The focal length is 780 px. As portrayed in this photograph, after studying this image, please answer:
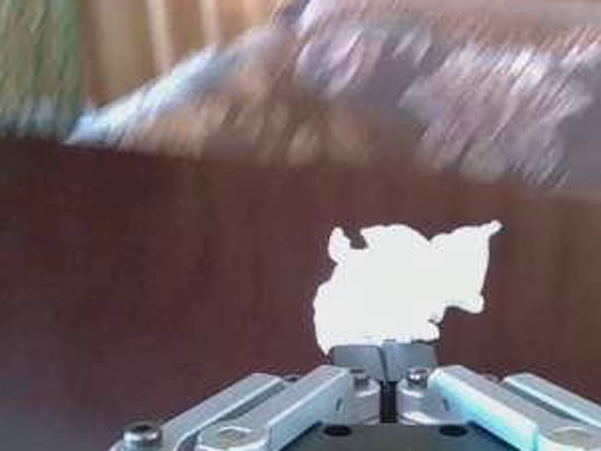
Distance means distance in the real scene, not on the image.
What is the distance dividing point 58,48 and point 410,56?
1.007 m

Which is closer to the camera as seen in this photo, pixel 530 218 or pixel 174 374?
pixel 174 374

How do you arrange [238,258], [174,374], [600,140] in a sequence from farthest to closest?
[600,140], [238,258], [174,374]

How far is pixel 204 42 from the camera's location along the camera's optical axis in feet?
8.247

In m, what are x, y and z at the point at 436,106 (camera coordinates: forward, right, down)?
(1.389, 0.245, -0.215)

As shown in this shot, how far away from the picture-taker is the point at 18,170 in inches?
20.96

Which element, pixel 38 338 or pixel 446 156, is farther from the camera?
pixel 446 156

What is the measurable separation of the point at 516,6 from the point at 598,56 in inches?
9.45

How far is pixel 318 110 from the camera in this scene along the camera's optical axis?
58.13 inches

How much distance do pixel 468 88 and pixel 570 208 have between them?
0.993m

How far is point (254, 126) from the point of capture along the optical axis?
1.384 metres

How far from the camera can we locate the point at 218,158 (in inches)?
20.40

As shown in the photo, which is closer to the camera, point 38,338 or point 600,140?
point 38,338

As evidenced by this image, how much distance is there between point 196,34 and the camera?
2.525m

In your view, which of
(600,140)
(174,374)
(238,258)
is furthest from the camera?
(600,140)

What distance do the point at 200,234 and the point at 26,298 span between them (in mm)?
94

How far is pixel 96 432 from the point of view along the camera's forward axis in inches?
11.99

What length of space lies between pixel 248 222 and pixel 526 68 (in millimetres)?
1041

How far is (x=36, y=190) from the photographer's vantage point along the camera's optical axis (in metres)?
0.499

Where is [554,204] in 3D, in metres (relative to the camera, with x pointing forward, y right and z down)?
(0.423, 0.140, -0.012)

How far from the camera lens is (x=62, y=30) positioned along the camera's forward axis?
1.976m

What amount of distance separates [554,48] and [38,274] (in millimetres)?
1161

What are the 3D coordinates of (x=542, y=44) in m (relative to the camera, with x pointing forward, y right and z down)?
(1.371, 0.436, -0.326)
